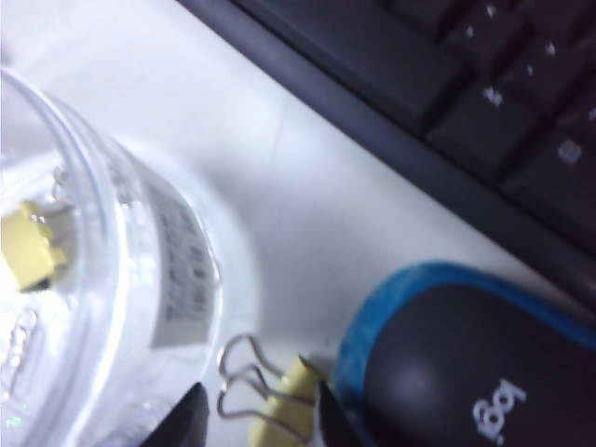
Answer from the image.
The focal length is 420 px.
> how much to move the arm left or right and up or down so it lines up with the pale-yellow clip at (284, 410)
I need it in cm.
right by 0.3, then down by 3.0
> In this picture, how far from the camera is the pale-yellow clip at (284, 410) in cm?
12.5
